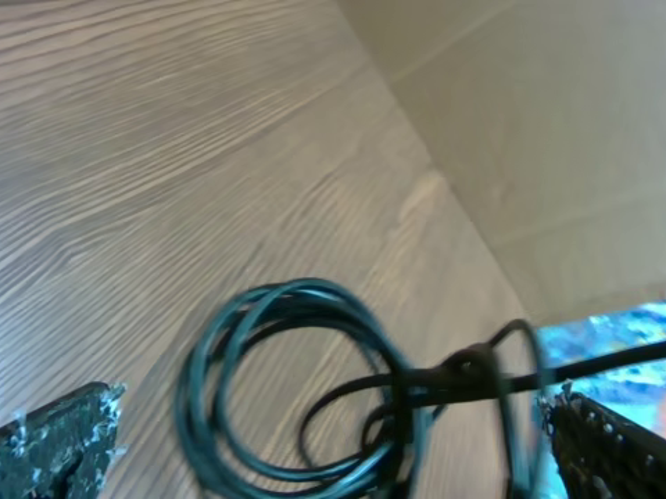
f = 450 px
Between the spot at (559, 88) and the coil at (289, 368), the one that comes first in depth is the coil at (289, 368).
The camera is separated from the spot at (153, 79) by 16.0in.
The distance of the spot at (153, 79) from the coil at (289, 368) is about 11.3in.
